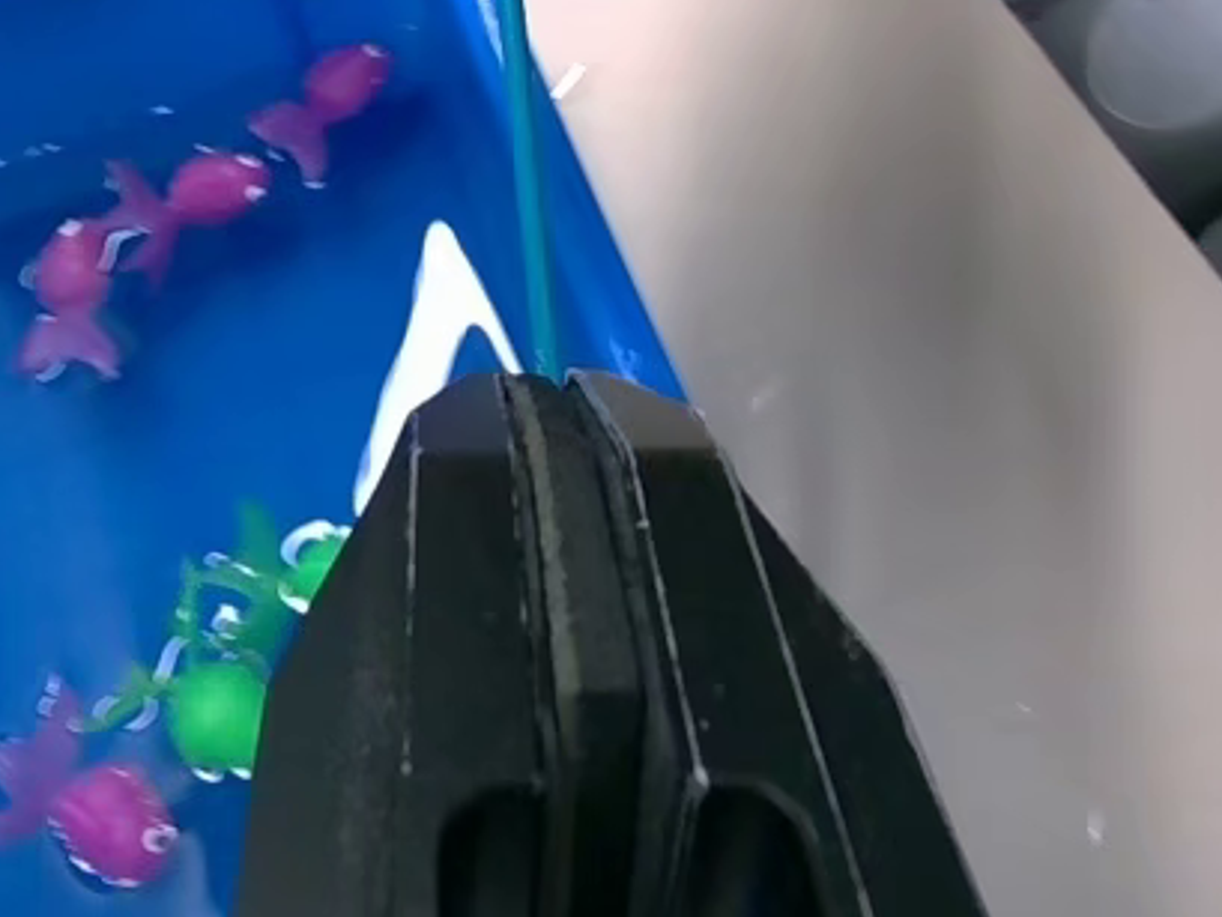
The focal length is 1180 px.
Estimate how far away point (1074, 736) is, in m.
0.208
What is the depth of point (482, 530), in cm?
6.7
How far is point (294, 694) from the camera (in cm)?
6.3
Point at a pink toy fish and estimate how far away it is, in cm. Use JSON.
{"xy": [345, 82], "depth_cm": 26.3}
